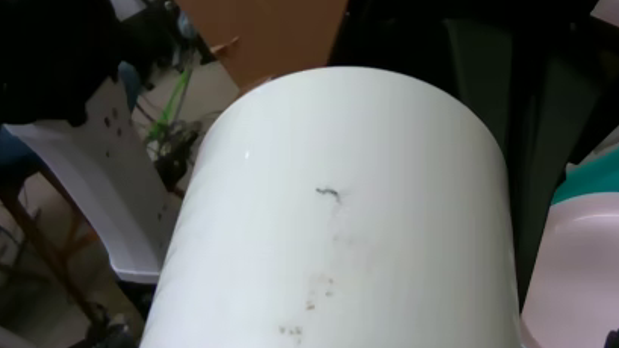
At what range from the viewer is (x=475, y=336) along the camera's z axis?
72 mm

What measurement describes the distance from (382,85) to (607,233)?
1.431 feet

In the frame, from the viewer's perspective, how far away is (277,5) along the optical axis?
3.298 feet

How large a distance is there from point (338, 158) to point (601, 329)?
0.405m

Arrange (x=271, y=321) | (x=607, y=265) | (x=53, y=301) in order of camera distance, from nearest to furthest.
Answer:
(x=271, y=321)
(x=607, y=265)
(x=53, y=301)

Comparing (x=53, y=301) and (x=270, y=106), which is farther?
(x=53, y=301)

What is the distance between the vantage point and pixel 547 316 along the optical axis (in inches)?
16.22

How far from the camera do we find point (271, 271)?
0.075m

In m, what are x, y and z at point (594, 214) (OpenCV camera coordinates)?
(0.275, 0.039, 0.445)

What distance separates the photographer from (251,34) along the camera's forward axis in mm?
1050

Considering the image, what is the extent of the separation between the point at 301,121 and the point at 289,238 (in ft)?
0.075

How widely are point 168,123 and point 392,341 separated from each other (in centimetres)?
353.8

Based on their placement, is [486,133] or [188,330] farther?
[486,133]

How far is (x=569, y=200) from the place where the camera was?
0.459 meters

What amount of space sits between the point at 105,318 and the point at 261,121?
100.57 inches

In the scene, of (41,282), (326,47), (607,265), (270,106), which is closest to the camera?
(270,106)

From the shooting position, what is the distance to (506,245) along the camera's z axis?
9.1 cm

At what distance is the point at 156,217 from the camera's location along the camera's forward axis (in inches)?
16.61

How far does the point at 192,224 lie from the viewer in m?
0.091

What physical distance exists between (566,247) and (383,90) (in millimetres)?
431

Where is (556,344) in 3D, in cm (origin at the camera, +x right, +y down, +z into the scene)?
(20.8, 14.4, 39.2)

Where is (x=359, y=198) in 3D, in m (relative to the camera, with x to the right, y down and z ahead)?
(0.008, 0.004, 0.080)

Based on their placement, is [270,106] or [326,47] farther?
[326,47]
